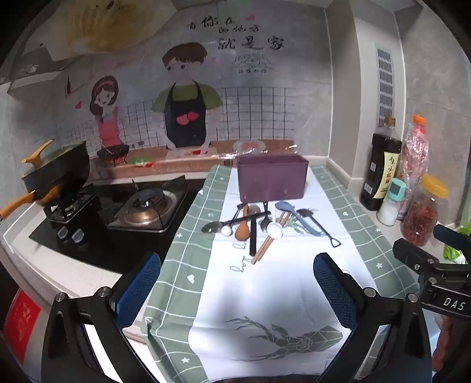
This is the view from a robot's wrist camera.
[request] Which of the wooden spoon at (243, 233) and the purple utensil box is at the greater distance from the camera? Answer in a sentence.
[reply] The purple utensil box is the farther one.
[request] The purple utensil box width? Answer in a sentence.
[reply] It's about 18.2 cm across.
